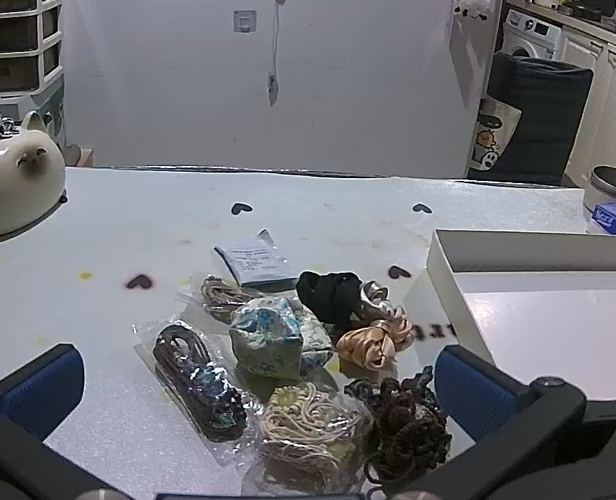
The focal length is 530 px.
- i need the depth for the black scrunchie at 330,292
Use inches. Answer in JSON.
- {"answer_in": 19.9}
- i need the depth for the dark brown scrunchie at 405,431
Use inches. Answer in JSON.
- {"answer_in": 14.4}
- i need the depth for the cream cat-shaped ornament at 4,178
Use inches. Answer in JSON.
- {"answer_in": 22.2}
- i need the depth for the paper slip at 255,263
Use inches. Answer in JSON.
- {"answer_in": 23.6}
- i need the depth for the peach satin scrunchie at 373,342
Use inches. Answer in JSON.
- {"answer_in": 18.6}
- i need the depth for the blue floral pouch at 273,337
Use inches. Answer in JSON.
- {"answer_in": 16.9}
